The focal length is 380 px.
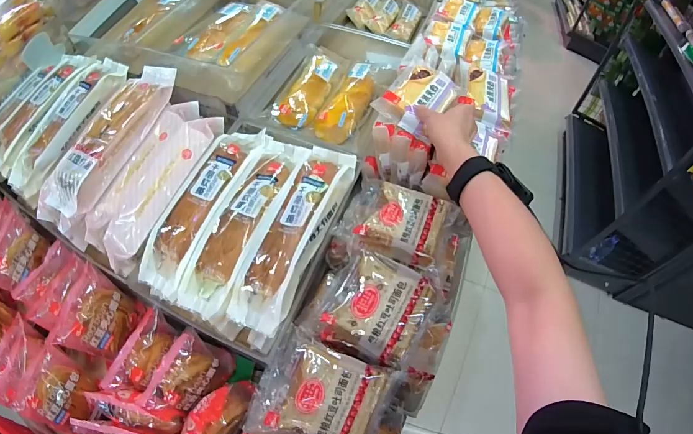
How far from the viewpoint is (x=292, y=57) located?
0.664m

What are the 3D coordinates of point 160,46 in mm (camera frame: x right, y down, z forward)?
(-332, -304, 579)

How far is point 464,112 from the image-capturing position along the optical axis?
47.7 cm

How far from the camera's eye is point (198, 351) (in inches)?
18.03

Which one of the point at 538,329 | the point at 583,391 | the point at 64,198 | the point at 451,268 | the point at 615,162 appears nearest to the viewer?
the point at 583,391

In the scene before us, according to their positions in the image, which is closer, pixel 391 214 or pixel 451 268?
pixel 391 214

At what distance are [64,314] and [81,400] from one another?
0.418 feet

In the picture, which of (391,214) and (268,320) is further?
(391,214)

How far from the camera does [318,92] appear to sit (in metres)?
0.649

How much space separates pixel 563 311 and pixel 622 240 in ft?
3.938

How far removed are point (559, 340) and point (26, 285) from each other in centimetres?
67.5

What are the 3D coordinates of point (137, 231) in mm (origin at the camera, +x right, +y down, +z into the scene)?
(-254, 20, 417)

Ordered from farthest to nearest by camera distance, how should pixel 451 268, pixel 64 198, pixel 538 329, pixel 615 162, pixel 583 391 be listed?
pixel 615 162, pixel 451 268, pixel 64 198, pixel 538 329, pixel 583 391

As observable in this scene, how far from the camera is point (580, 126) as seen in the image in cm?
165.6

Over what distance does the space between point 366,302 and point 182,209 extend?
253 mm

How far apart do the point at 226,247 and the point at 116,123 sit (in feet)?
0.759

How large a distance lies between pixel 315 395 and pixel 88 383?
1.105 feet

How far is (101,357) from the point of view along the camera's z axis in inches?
19.00

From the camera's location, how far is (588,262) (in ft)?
4.294

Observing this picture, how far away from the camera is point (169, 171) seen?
45.0 centimetres

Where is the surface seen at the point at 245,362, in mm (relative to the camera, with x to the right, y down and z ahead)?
(-145, 213, 515)

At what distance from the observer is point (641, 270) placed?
1145 millimetres

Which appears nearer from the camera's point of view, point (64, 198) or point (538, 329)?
point (538, 329)
